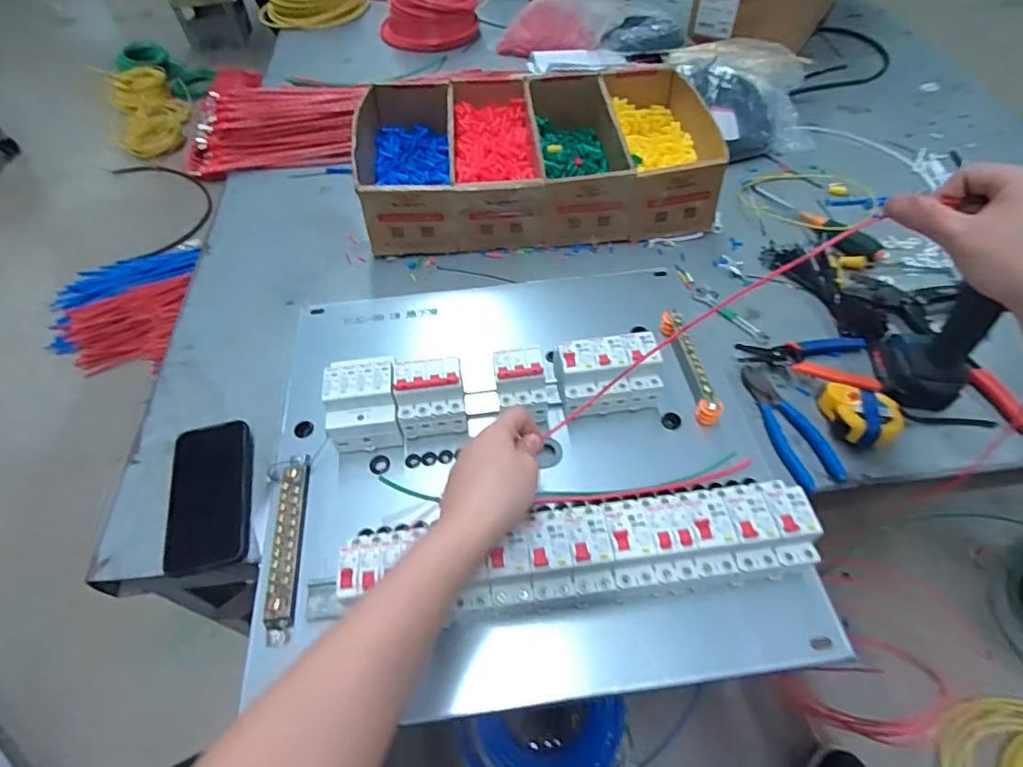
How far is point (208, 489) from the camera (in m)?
0.572
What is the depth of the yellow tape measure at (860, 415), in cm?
60.5
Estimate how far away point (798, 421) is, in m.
0.607
